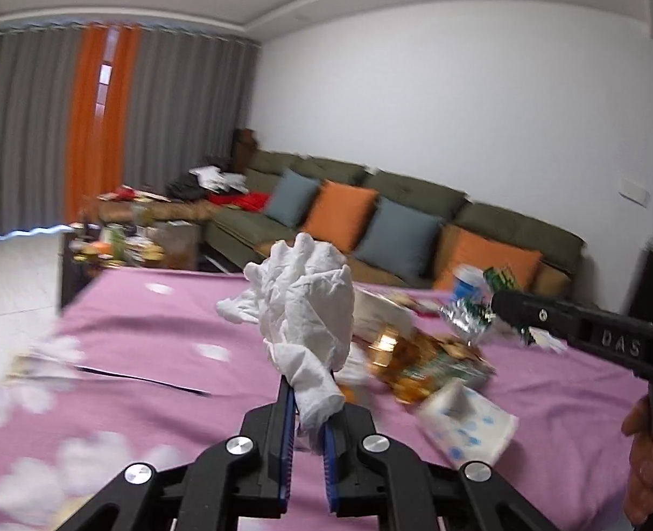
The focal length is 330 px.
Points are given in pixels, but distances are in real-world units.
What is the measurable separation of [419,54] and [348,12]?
3.094 feet

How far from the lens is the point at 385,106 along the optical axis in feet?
7.16

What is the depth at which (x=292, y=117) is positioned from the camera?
2.97m

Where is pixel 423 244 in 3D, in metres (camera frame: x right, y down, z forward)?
(0.485, -0.111, 1.603)

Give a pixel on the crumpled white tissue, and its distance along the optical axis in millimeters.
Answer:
(308, 303), 118 millimeters

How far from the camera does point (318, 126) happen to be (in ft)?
8.89

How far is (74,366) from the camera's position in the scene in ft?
0.74

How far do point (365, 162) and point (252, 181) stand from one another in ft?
3.68

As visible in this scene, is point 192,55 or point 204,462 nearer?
point 204,462

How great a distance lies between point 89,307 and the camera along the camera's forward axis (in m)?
0.32

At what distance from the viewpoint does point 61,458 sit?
14.1 centimetres

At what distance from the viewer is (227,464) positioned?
6.3cm

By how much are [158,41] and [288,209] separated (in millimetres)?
2521

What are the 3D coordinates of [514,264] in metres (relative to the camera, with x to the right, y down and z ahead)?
(0.806, -0.020, 1.253)

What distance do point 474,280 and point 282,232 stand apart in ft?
5.41

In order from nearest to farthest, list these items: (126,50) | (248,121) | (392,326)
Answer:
(392,326) → (126,50) → (248,121)

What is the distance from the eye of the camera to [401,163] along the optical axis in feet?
6.99

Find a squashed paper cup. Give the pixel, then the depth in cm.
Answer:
[467, 427], 22.4 cm
